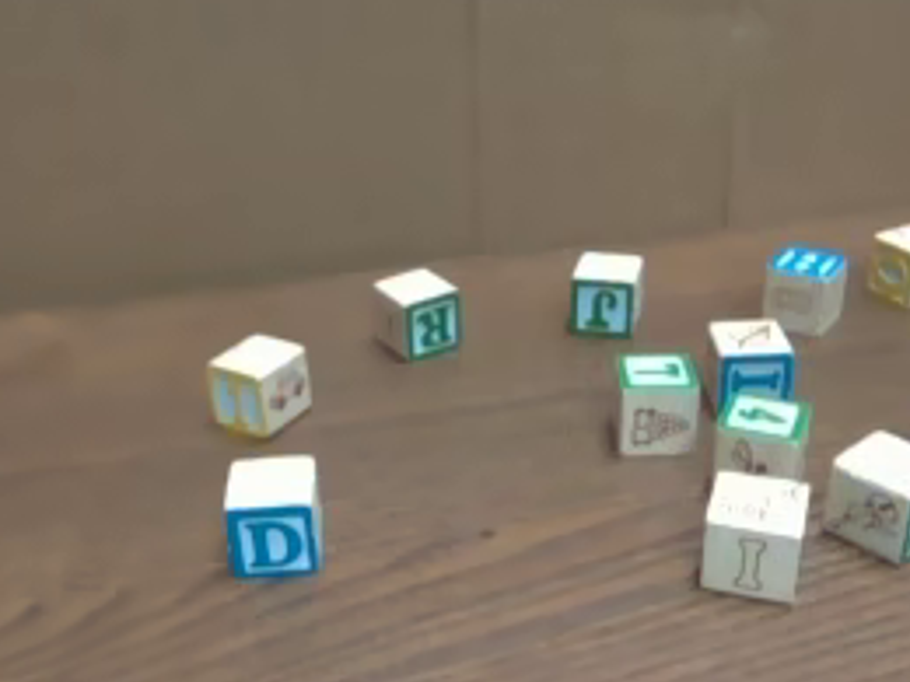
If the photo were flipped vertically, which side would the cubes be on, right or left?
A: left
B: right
B
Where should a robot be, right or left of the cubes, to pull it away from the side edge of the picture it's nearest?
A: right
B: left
B
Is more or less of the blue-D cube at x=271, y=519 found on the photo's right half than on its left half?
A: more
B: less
B
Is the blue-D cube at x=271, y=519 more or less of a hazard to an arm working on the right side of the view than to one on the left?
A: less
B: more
A
